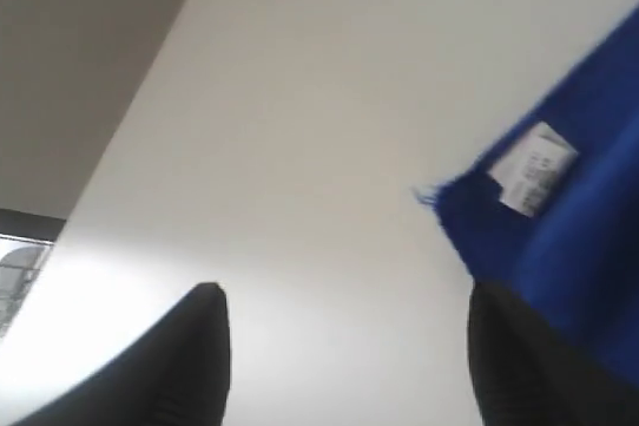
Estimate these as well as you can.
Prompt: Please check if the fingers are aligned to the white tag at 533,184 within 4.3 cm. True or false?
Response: False.

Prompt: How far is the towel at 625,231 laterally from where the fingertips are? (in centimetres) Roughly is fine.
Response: Maybe 8 cm to the right.

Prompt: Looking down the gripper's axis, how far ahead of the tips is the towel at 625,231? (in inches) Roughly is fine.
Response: Around 2 in to go.

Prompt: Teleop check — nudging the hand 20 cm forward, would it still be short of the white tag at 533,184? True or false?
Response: False.

